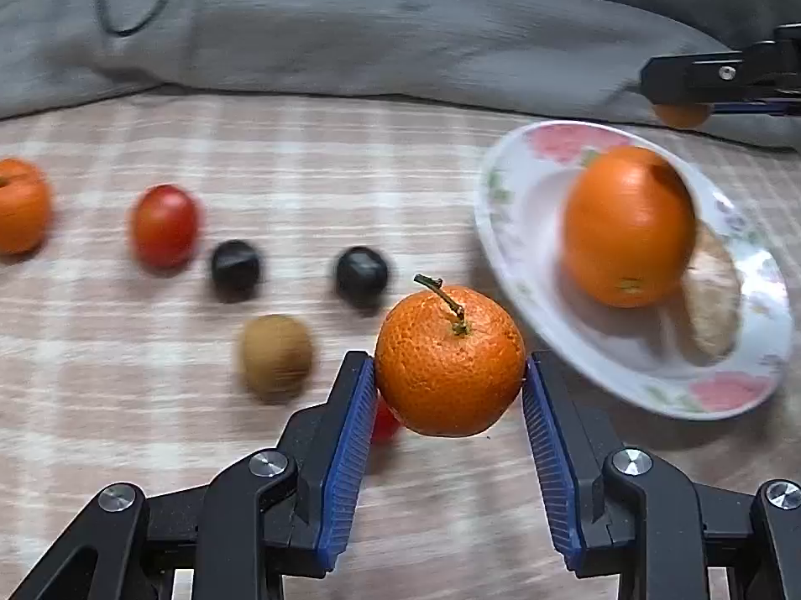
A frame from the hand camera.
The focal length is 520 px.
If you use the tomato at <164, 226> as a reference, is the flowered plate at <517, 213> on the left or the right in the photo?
Right
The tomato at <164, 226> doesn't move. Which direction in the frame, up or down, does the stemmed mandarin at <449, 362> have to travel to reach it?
Up
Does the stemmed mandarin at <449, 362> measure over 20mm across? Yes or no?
Yes
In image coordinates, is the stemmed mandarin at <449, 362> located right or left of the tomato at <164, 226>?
Right
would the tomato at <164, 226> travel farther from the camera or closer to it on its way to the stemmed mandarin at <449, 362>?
Closer
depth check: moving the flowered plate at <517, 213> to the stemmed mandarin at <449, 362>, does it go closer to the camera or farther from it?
Closer
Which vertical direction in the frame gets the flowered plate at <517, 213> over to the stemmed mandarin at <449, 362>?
Down
